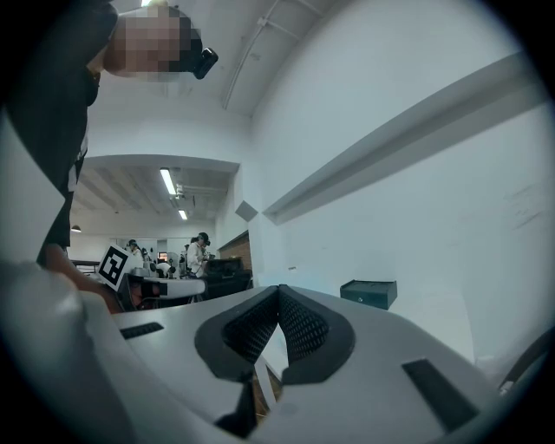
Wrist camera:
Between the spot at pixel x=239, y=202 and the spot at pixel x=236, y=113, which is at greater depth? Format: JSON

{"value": "spot at pixel x=236, y=113"}

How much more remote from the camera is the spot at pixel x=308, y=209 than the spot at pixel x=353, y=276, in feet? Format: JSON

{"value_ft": 1.1}

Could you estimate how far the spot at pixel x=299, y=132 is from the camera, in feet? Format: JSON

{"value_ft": 2.7}

